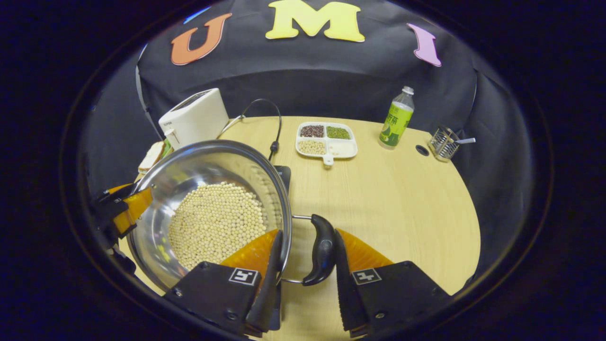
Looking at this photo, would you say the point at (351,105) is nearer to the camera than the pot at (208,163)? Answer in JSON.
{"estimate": false}
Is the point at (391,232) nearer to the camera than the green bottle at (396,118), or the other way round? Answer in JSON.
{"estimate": "point at (391,232)"}
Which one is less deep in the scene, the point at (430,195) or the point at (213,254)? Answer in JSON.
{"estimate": "point at (213,254)"}
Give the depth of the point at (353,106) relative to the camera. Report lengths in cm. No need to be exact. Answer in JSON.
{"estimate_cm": 54}
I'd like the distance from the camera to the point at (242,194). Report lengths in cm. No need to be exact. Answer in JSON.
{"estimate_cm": 21}
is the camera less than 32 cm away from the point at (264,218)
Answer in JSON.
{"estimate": true}
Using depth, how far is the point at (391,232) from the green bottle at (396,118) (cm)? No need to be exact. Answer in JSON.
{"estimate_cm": 31}
